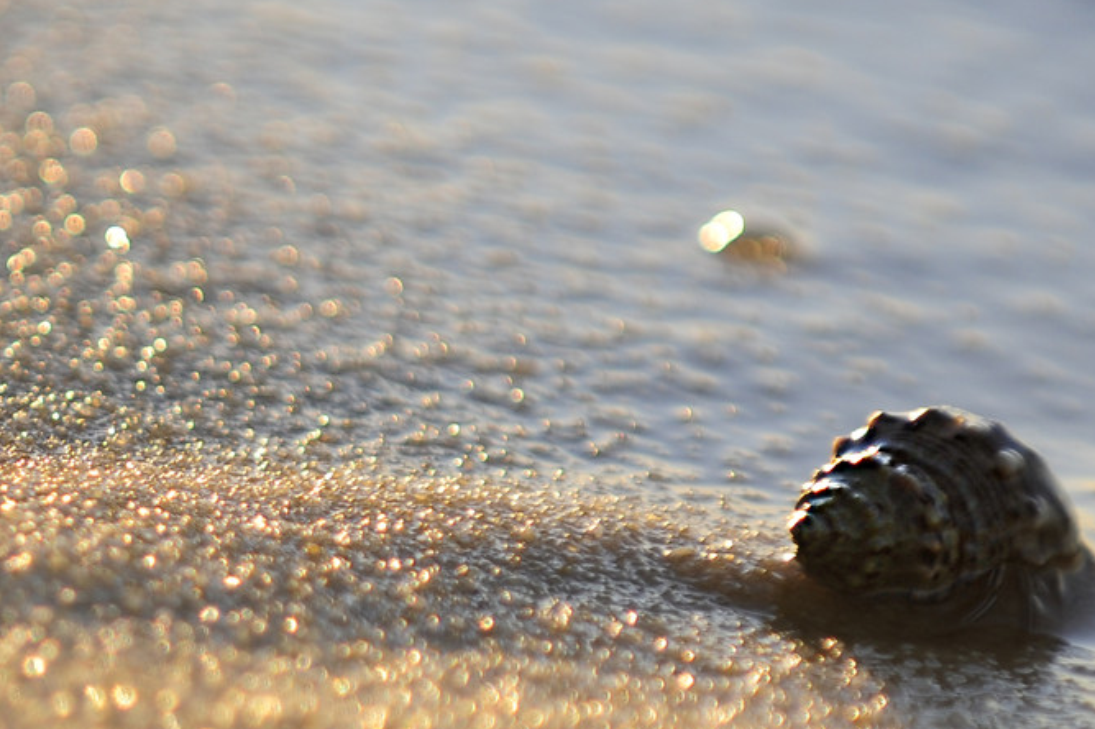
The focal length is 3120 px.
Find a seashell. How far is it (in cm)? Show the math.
Location: (939, 521)
Edges: (798, 493), (1089, 550)
Span in pixels = sqrt((1089 - 798)**2 + (550 - 493)**2) = 297 px
Physical span ~ 1.7 cm
Depth = focal length * physical span / span in pixels = 3120 * 1.7 / 297 = 17.9 cm
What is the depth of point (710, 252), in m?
0.224
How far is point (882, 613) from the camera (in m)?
0.179
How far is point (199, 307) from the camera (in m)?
0.202
